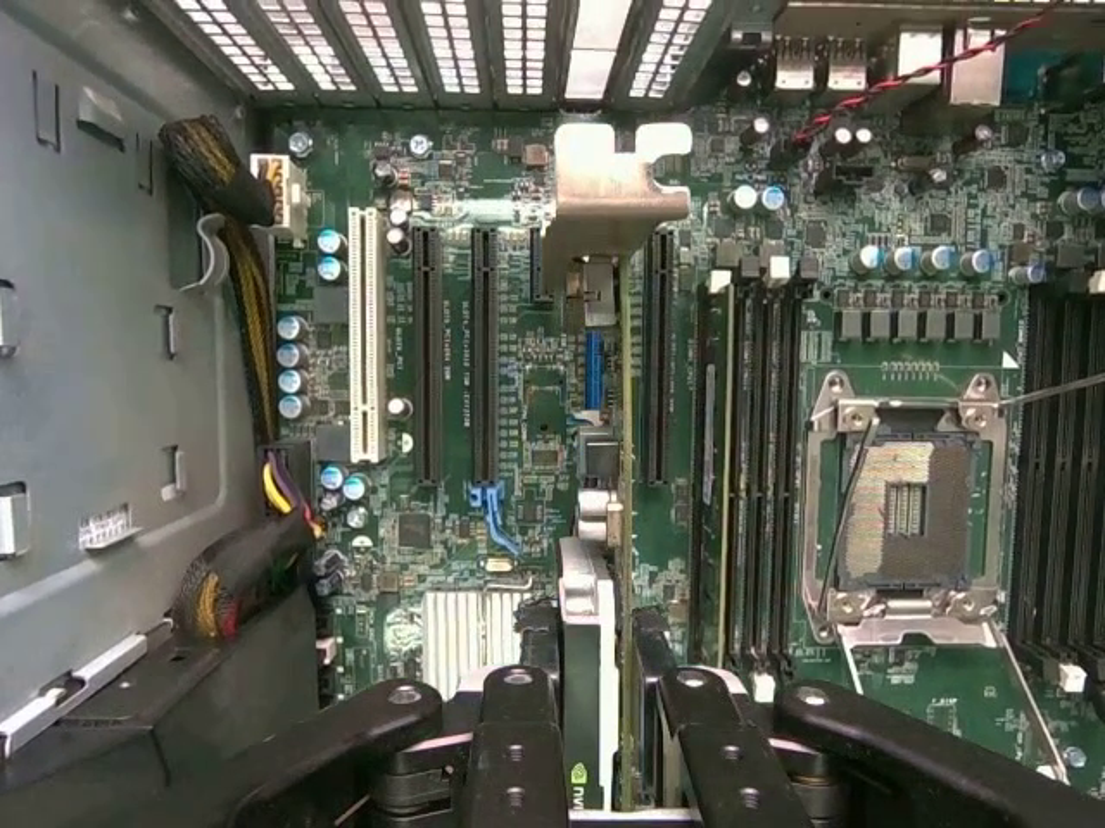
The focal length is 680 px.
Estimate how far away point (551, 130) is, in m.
0.24
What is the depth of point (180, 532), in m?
0.19
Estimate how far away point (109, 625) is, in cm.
15.6
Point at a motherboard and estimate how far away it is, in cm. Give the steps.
Location: (819, 383)
Edges: (313, 447), (1040, 447)
Size in the image = 1040 - 313 = 727 px
Real size ≈ 26.6 cm
Depth = focal length · real size / size in the image = 680 · 26.6 / 727 = 24.9 cm
